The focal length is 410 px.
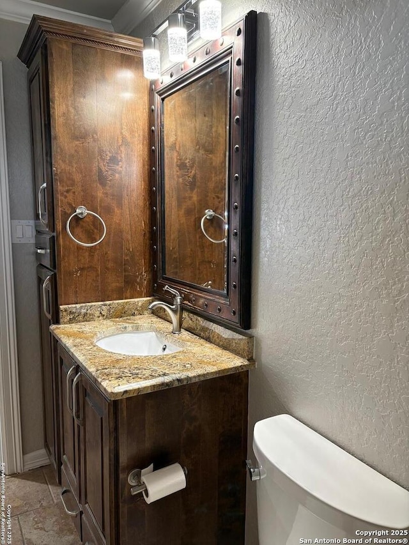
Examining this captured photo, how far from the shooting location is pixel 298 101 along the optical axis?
3.77 feet

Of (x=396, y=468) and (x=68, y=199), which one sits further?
(x=68, y=199)

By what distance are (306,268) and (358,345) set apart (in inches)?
10.3

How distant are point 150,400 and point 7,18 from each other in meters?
1.98

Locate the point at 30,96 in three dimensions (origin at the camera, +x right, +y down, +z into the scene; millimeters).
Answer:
(-866, -877, 2049)

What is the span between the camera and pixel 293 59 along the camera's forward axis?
1160 millimetres

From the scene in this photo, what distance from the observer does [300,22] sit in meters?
1.13

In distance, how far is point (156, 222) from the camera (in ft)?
6.41

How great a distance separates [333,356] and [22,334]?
1.73 metres

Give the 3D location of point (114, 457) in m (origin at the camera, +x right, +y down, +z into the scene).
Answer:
(-0.27, 0.54, 1.21)

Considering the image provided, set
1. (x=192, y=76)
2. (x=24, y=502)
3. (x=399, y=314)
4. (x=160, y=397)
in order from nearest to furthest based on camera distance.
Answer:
(x=399, y=314)
(x=160, y=397)
(x=192, y=76)
(x=24, y=502)

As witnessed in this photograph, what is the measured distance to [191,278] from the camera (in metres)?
1.71

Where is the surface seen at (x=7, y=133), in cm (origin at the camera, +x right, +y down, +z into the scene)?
(-100, -70, 207)

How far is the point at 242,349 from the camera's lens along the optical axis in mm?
1417

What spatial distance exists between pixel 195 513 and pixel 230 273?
31.9 inches

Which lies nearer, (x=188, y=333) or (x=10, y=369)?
(x=188, y=333)

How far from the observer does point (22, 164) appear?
6.96 feet

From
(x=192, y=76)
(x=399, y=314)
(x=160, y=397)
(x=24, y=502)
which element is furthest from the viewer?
(x=24, y=502)

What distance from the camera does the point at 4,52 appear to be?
2033mm

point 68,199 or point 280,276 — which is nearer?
point 280,276

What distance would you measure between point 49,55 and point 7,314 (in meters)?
1.26

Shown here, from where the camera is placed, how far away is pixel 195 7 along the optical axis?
5.01 ft

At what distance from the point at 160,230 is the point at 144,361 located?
2.42 feet
